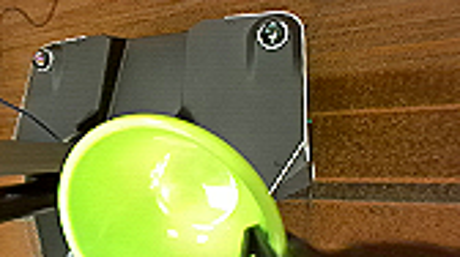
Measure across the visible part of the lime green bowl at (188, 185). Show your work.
Actual size ≈ 10.1 cm
Opposite edges: (61, 185), (264, 185)
Apparent size = 264 − 61 = 203 px
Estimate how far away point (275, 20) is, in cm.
43.5
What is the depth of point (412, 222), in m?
0.602
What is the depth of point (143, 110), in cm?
52.6
